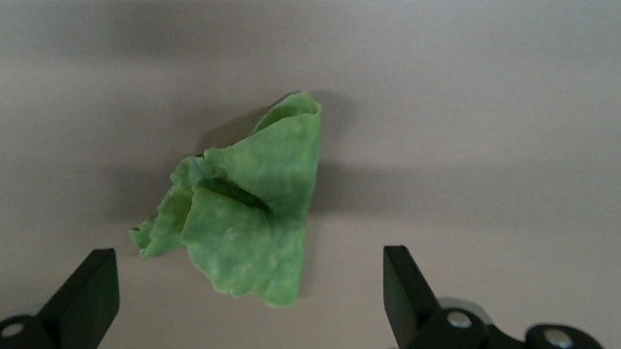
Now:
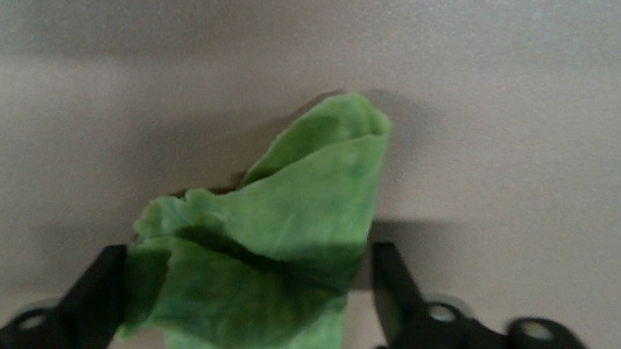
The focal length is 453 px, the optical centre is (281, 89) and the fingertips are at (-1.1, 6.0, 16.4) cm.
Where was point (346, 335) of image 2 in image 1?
[307, 251]
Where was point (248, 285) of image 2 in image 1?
[241, 213]
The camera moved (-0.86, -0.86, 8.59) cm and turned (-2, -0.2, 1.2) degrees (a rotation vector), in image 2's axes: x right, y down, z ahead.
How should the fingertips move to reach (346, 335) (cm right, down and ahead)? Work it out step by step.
Same point in image 1: (307, 251)
Lens distortion: small
Corrected for the turn = (307, 251) rotated by (2, 0.2, -1.2) degrees = (311, 233)
Disparity in y = 233 - 335 = -102 px
Pixels from centre = 233 - 89 = 144 px
Depth = (focal length · move down - pixels from centre · move ahead) / disparity = (453 · (-0.86) - 144 · 8.59) / (-102) = (-389.58 - 1236.96) / (-102) = -1626.54 / (-102) = 15.9 cm
Right of the camera = (x - centre x) · depth / focal length = (346 - 281) · 15.9 / 453 = 2.3 cm
Down from the camera = (y - centre y) · depth / focal length = (335 - 89) · 15.9 / 453 = 8.6 cm
From the fingertips = (right, down, depth) - fingertips = (2.3, 8.6, 15.9) - (-1.1, 6.0, 16.4) = (3.4, 2.6, -0.5) cm
If I closed now, would that point be between the fingertips? no
